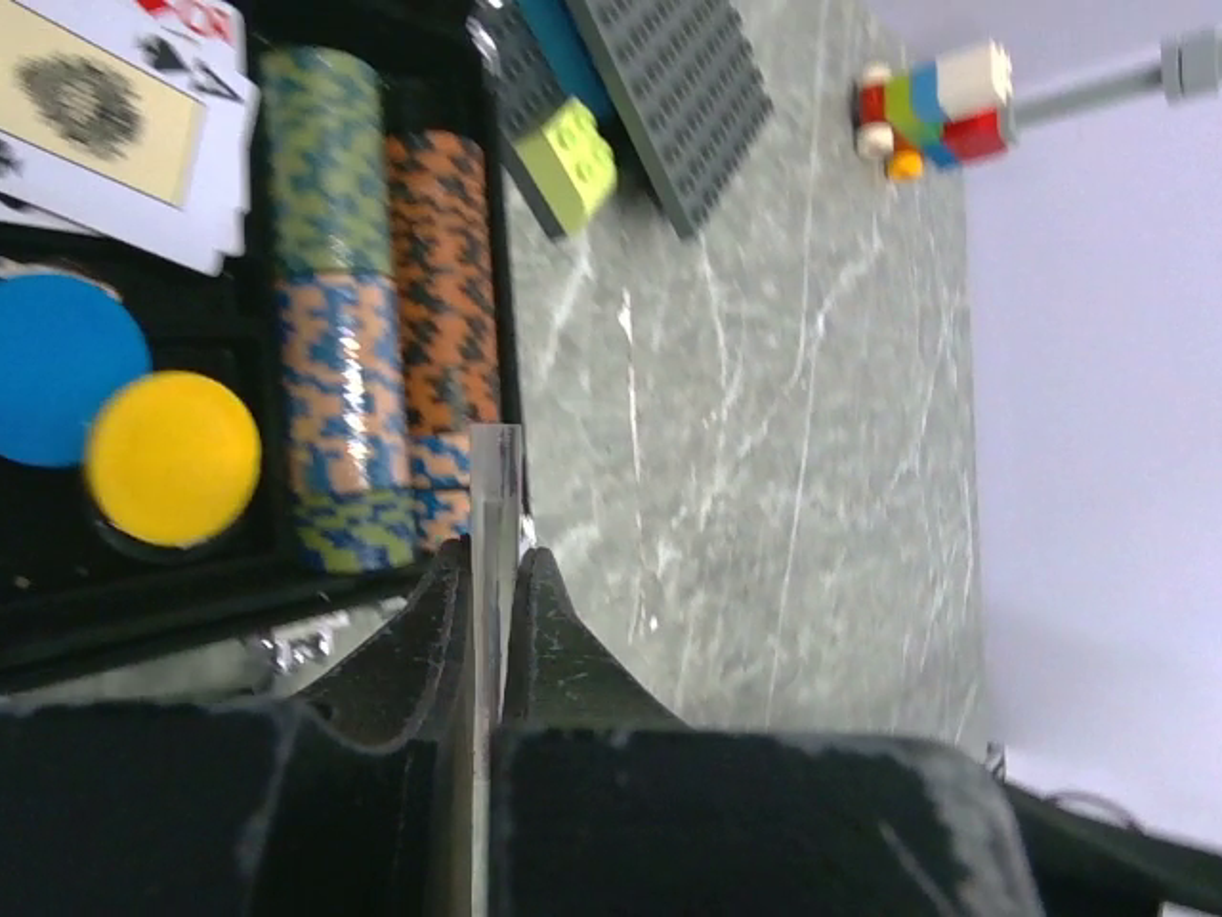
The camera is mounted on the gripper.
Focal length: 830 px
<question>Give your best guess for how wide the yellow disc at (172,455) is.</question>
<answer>0.049 m</answer>
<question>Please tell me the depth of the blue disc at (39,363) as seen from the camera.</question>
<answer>0.209 m</answer>
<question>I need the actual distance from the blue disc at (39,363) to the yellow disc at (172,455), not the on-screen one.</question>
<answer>0.041 m</answer>
